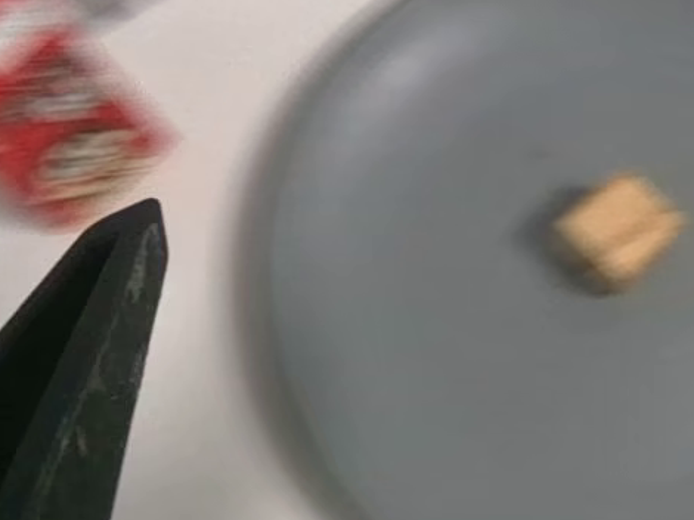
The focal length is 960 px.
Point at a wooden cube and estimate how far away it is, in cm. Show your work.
Pixel: (620, 226)
Edges: (580, 266), (656, 190)
Size in the image = sqrt((656 - 580)^2 + (266 - 190)^2) = 107 px
Real size ≈ 3.3 cm
Depth = focal length * real size / size in the image = 960 * 3.3 / 107 = 29.6 cm
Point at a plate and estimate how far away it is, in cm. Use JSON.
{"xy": [567, 436], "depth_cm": 29.7}
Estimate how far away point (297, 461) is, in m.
0.310
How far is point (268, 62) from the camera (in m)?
0.355
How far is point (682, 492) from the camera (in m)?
0.286
